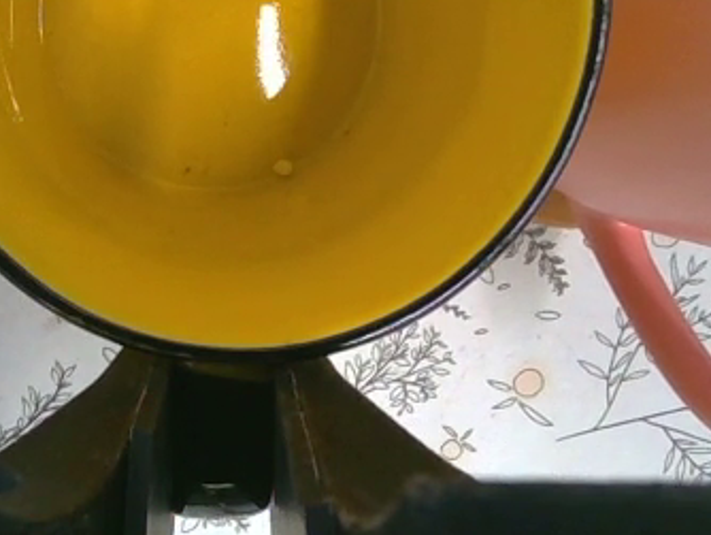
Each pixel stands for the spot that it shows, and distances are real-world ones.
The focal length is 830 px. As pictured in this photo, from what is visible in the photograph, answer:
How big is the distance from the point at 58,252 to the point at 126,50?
3.7cm

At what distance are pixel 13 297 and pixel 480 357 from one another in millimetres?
122

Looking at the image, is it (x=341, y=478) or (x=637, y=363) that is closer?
(x=341, y=478)

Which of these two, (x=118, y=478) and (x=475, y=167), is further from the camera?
(x=475, y=167)

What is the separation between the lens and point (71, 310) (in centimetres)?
9.5

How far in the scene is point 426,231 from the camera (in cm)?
10.9

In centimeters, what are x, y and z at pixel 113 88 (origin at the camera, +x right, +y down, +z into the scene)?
(-3.6, -2.7, 11.9)

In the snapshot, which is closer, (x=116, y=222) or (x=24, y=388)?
(x=116, y=222)

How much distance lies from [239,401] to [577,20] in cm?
6.6

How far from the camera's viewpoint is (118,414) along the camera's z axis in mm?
92

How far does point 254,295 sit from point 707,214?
0.256 feet

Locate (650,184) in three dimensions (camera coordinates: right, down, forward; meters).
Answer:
(0.050, -0.015, 0.149)

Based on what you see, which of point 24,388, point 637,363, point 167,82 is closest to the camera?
point 167,82

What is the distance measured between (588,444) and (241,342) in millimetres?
164

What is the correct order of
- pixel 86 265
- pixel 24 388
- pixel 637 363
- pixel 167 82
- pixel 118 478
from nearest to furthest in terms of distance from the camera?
pixel 118 478 → pixel 86 265 → pixel 167 82 → pixel 24 388 → pixel 637 363

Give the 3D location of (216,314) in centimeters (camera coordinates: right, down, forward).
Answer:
(-1.8, 0.6, 10.3)

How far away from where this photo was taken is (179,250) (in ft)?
0.37

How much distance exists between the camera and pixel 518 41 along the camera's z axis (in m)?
0.11

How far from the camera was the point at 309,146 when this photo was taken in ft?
0.42

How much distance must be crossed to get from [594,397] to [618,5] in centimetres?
13.0

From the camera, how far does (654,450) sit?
246 millimetres

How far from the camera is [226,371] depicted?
0.376ft

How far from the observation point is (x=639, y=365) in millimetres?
242
